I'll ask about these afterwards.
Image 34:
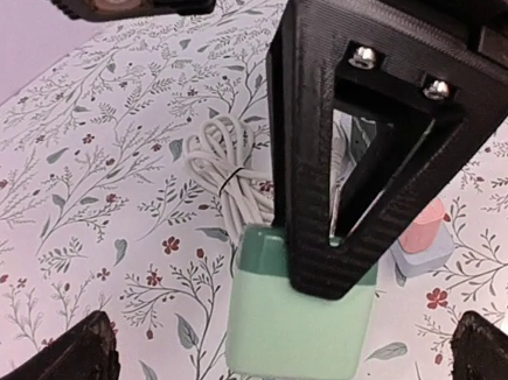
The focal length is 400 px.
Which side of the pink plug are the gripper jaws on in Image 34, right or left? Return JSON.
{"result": "left"}
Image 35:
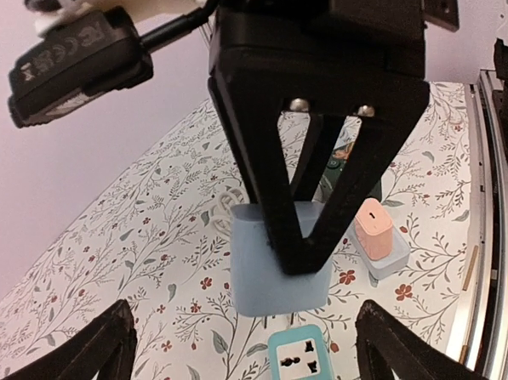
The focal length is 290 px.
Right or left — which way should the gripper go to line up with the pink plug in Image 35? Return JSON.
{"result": "right"}
